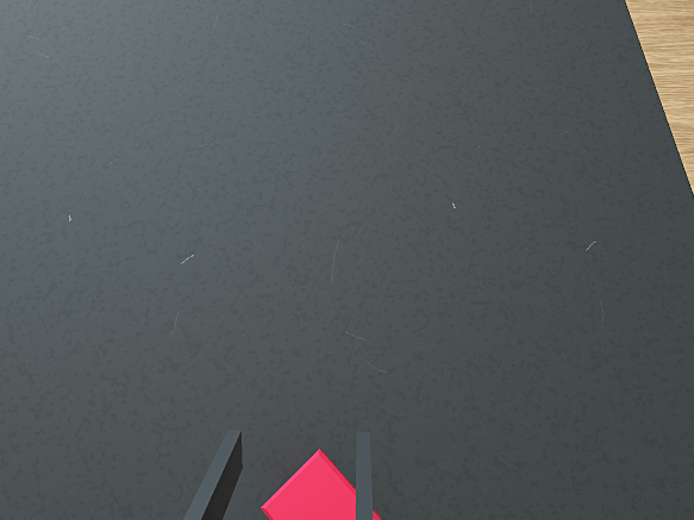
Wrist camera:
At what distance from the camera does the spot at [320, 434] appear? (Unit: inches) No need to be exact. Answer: 8 inches
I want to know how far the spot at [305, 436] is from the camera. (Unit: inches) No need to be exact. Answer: 8 inches
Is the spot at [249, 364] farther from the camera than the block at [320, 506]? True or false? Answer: True
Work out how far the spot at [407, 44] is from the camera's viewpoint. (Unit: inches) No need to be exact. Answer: 12 inches
